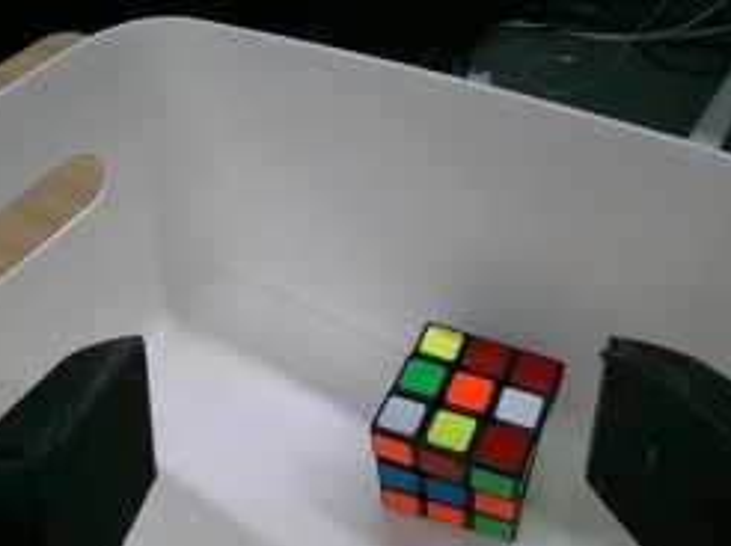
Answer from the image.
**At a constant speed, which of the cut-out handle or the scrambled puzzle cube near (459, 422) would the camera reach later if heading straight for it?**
The cut-out handle.

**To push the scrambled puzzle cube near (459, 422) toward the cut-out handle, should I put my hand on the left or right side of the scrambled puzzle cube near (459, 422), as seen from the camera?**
Right.

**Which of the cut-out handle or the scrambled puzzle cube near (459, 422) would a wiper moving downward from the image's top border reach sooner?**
The cut-out handle.

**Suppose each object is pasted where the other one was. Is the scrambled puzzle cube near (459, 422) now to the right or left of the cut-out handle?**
Left.

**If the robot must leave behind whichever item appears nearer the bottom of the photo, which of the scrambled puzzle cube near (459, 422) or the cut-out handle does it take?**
The cut-out handle.

